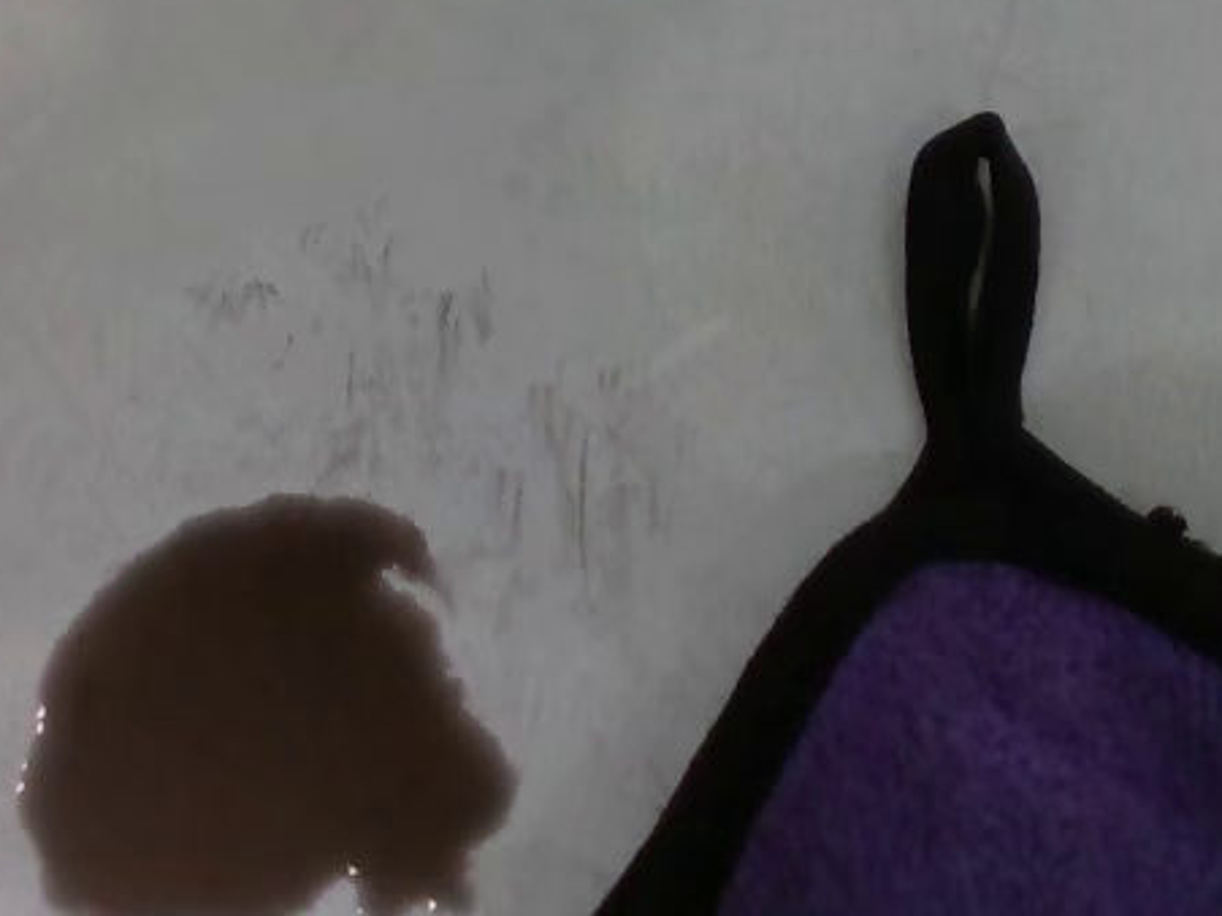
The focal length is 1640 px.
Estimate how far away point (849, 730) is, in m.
0.191
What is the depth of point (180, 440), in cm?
21.5
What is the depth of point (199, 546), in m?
0.210
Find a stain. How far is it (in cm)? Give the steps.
Position in the image: (261, 714)
Opposite edges: (39, 704), (467, 704)
Size in pixels = 467 - 39 = 428 px
True size ≈ 5.2 cm
Depth = focal length · true size / size in pixels = 1640 · 5.2 / 428 = 19.9 cm
